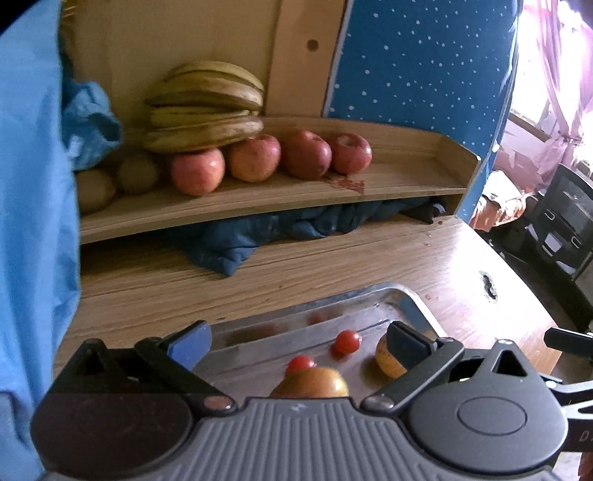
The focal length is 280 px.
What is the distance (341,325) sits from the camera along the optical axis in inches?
11.22

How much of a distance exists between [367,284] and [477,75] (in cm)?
48.5

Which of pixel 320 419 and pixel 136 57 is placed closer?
pixel 320 419

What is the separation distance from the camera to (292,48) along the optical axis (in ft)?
0.94

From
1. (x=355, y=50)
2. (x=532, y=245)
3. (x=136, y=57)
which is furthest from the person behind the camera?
(x=532, y=245)

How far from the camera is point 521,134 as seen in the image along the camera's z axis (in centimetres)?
169.5

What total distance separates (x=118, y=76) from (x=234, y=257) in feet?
0.91

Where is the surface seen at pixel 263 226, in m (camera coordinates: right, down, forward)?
(-0.043, -0.038, 0.327)

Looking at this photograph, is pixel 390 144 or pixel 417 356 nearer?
pixel 417 356

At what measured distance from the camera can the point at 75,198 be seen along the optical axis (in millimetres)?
211

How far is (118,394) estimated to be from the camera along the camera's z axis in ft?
0.18

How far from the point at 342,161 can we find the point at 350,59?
0.530ft

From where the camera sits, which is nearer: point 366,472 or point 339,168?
point 366,472

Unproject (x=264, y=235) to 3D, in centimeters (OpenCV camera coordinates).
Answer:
(-4.3, -2.7, 33.3)

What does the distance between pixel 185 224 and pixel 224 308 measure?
0.10 meters

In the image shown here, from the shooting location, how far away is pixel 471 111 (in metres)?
0.44

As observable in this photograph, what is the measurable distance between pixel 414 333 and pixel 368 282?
0.23 metres

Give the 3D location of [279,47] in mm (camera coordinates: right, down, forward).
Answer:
(-26, -274, 280)

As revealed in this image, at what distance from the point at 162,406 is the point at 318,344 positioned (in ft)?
0.73

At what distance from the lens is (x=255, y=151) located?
30.0 cm

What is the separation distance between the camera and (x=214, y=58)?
0.865ft

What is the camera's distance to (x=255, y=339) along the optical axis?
255mm

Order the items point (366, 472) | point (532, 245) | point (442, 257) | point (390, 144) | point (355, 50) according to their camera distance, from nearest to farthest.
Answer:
point (366, 472) → point (355, 50) → point (442, 257) → point (390, 144) → point (532, 245)
